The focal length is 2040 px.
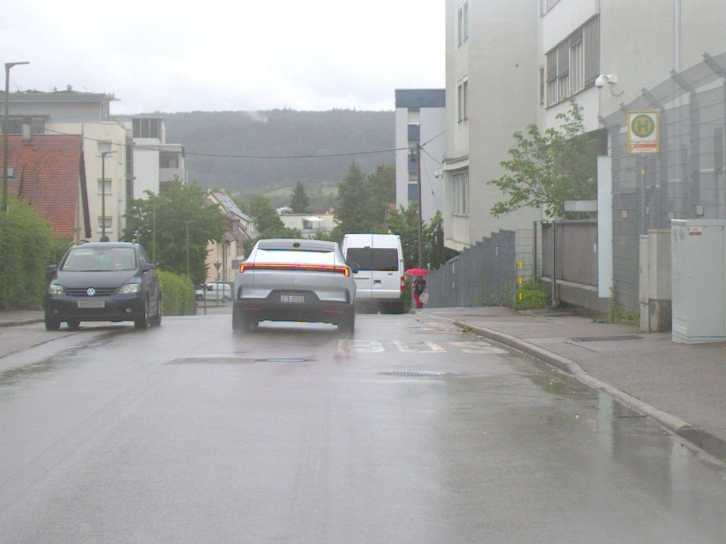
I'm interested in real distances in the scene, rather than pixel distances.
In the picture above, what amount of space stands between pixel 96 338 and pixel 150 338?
1.01 metres

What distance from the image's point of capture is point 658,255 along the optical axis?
29.5 m

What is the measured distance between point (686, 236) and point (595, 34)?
122 ft

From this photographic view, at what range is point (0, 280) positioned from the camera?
4777cm

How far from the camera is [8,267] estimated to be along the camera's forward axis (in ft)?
157

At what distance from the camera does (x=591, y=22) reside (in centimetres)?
6436

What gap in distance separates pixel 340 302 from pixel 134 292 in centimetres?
524

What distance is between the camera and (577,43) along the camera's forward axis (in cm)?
7024

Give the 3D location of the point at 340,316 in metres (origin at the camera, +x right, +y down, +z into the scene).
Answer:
(-0.35, 0.68, 31.93)

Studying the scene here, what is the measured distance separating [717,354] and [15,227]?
1124 inches

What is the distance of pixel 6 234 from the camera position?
4726 centimetres

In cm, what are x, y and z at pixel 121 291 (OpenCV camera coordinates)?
(-420, 34, 3560)

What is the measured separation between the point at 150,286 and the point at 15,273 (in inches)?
584

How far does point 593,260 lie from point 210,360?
27.7m

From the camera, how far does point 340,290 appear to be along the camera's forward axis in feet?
105

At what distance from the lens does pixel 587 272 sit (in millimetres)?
51208

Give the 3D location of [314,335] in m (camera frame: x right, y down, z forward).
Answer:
(-0.73, 0.94, 30.38)

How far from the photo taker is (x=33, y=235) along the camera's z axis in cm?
5095
